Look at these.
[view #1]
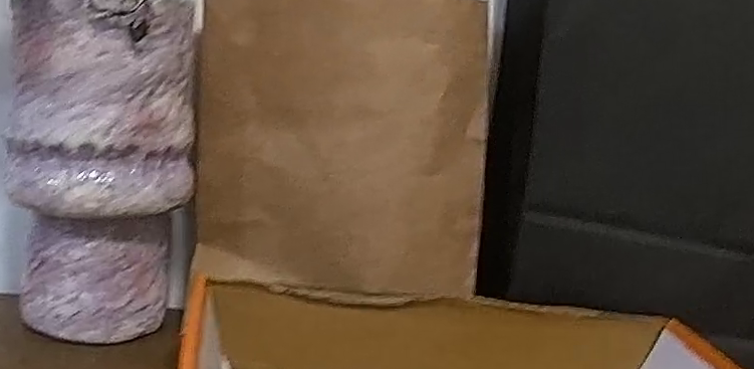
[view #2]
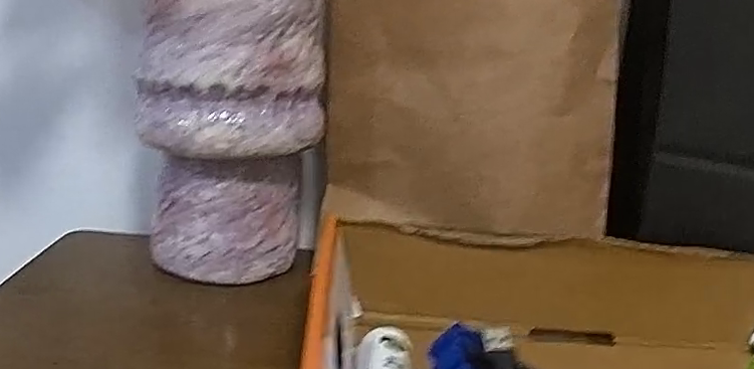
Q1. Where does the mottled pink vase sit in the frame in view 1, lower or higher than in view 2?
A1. lower

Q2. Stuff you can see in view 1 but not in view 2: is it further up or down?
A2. up

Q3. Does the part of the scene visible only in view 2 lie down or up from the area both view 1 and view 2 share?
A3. down

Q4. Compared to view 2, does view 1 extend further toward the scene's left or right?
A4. right

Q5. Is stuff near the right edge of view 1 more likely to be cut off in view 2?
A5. yes

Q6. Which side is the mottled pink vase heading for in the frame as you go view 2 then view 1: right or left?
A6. left

